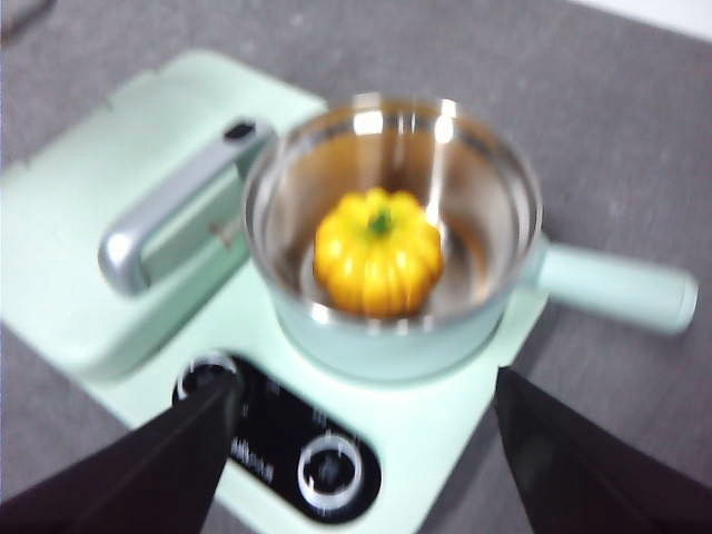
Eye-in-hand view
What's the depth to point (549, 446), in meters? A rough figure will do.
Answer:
approx. 0.09 meters
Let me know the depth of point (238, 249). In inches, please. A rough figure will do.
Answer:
approx. 13 inches
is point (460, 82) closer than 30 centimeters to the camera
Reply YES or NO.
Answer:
NO
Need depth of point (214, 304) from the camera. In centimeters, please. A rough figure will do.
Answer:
approx. 33 centimeters
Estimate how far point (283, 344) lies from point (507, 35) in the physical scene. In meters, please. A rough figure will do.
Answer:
approx. 0.44 meters
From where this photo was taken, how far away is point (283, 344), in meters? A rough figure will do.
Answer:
approx. 0.31 meters
